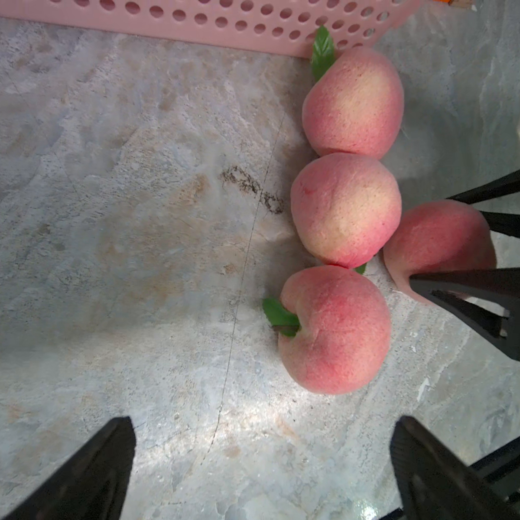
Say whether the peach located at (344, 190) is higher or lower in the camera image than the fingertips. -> higher
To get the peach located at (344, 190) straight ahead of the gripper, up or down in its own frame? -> up
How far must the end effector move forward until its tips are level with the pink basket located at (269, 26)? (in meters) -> 0.207 m
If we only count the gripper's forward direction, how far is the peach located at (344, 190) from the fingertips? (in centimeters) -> 12.2 cm
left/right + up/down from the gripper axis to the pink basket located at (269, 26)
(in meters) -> right: 0.007 m and up: 0.139 m
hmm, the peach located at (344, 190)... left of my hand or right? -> right
